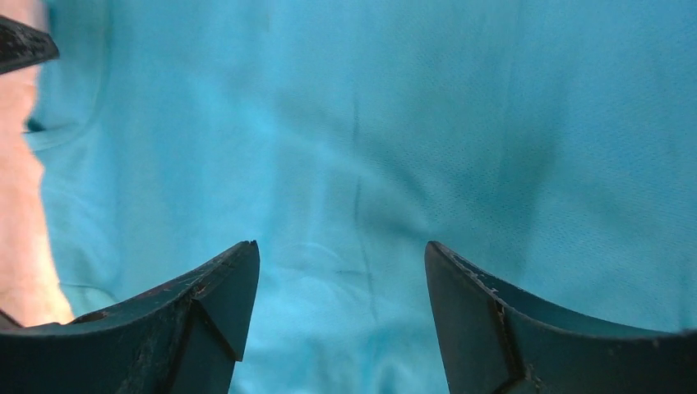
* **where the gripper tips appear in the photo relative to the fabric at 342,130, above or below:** below
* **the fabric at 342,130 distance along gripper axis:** 6.3cm
